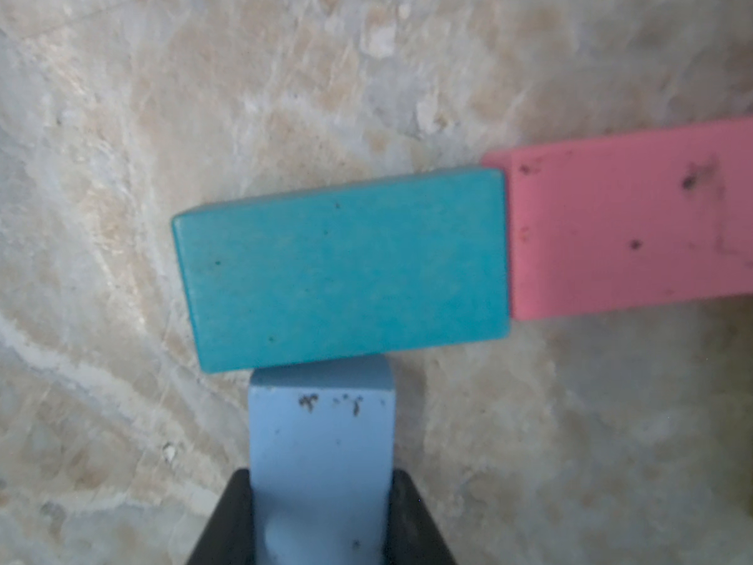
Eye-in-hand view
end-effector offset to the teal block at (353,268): 0 centimetres to the right, 5 centimetres up, 1 centimetre forward
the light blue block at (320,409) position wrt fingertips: 0 centimetres to the left, 3 centimetres up, 0 centimetres back
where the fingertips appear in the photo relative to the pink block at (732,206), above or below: below
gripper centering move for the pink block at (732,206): 7 centimetres to the right, 6 centimetres up
